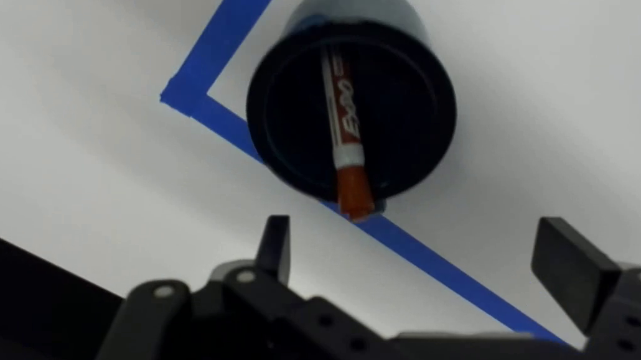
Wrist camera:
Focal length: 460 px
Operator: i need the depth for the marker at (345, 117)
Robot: 24.3 cm from the camera.
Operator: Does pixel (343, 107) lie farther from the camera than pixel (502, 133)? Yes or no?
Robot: No.
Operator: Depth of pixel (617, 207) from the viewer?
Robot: The camera is 35.5 cm from pixel (617, 207).
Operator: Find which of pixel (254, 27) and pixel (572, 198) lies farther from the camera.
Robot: It's pixel (572, 198).
